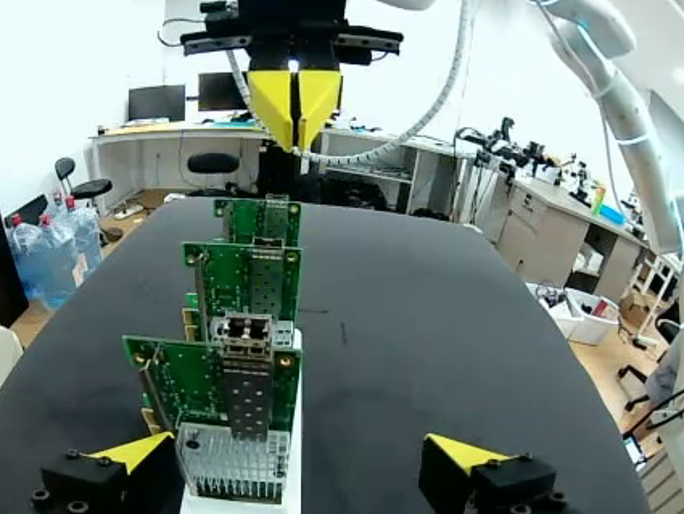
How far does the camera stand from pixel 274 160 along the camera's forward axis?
2.399 meters

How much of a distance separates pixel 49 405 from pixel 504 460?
0.331 metres

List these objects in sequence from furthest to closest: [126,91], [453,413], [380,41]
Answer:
[126,91], [453,413], [380,41]

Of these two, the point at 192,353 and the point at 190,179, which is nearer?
the point at 192,353

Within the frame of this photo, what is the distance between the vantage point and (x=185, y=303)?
358 millimetres

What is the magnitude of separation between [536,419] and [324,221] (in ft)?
1.566

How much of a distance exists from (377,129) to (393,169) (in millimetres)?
368

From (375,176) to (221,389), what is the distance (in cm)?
265.8

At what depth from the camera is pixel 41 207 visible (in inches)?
63.10

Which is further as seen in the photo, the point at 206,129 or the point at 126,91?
the point at 126,91

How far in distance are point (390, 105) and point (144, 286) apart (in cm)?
280.4

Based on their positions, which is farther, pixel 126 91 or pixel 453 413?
pixel 126 91

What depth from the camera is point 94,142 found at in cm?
213.3

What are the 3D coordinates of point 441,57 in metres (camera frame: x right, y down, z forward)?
(0.920, -1.788, 2.539)

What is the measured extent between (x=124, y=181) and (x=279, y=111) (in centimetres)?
331.6

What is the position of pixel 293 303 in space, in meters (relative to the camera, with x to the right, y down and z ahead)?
(-0.027, 0.026, 0.190)

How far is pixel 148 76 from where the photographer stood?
2.548 metres

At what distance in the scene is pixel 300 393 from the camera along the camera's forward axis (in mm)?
269

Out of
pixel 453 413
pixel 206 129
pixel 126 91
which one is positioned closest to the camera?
pixel 453 413

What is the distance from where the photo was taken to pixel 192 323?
18.8 centimetres

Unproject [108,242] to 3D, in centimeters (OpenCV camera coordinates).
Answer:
(-163.5, -16.9, 200.0)

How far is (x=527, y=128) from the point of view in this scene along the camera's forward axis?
2703 millimetres

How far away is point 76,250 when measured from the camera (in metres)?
1.380
